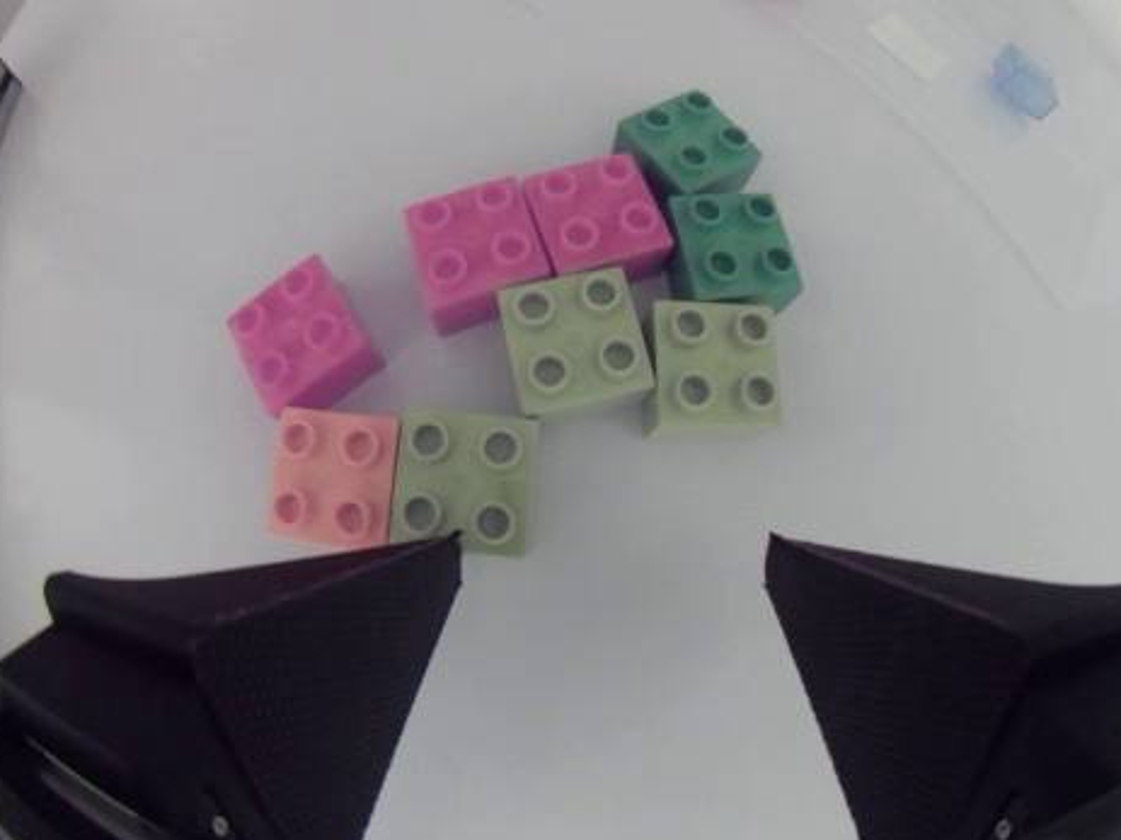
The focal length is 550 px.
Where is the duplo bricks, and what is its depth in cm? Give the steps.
Location: (572, 340)
Opposite edges: (508, 357), (639, 330)
Apparent size = sqrt((639 - 508)^2 + (357 - 330)^2) = 134 px
Physical size ≈ 3.1 cm
Distance = focal length * physical size / apparent size = 550 * 3.1 / 134 = 12.7 cm
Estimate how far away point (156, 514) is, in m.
0.119
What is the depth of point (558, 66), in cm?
16.8
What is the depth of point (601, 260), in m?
0.132
